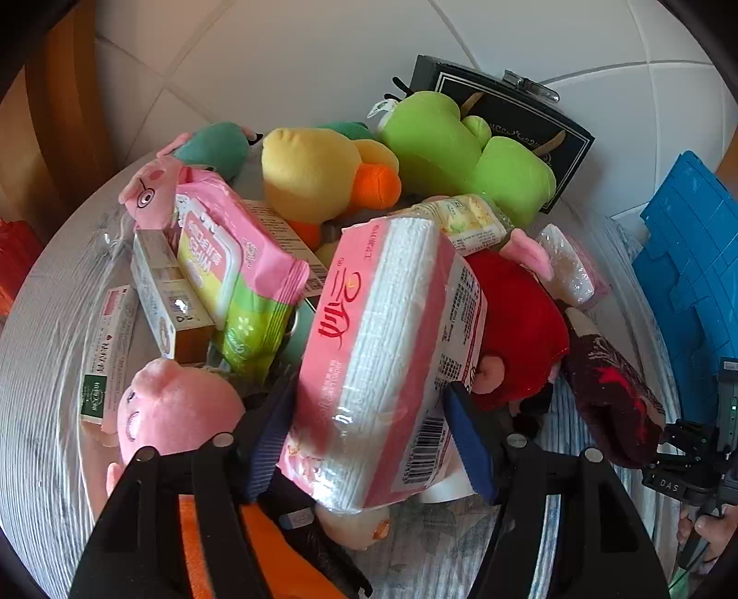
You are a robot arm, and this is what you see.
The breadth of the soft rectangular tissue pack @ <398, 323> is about 0.057 meters.
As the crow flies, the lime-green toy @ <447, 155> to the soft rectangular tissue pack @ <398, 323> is 0.223 meters.
